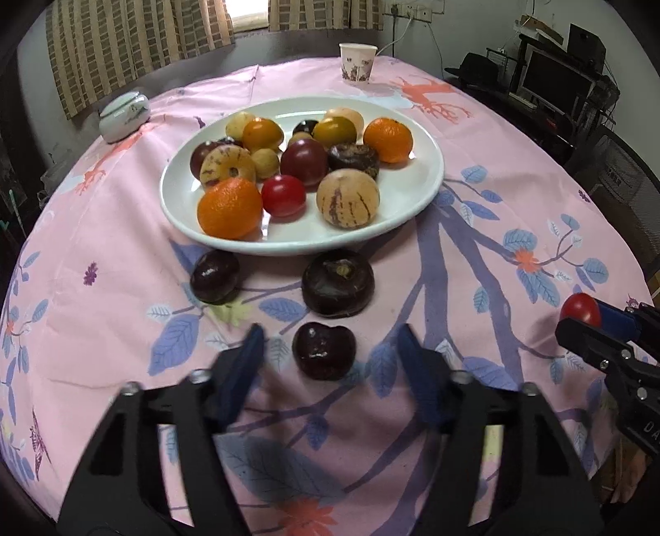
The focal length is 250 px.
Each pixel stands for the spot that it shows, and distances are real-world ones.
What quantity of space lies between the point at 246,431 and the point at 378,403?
0.233ft

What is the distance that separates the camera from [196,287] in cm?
13.6

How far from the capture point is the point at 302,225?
17.9 centimetres

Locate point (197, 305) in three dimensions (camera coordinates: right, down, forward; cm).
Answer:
(-8.7, 2.9, 14.9)

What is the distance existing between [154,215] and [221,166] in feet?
0.32

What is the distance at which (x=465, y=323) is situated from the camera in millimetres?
140

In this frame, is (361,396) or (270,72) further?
(270,72)

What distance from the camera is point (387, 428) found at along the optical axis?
0.10 meters

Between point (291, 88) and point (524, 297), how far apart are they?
488mm

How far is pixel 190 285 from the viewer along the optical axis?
0.453ft

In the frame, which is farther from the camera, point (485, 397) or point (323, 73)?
point (323, 73)

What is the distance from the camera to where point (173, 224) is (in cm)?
14.6

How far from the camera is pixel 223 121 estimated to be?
9.84 inches

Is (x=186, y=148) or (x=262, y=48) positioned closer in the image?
(x=186, y=148)

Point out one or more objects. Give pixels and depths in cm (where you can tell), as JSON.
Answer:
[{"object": "lidded ceramic jar", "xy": [123, 117]}, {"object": "white oval plate", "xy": [416, 193]}, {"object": "paper cup", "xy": [358, 62], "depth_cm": 36.1}, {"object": "dark heart-shaped fruit", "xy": [324, 350], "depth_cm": 11.5}]

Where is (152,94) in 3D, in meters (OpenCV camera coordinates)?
(-0.827, -0.780, 0.765)

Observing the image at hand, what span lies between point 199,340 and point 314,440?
8.9cm

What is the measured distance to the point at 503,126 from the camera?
0.30 metres
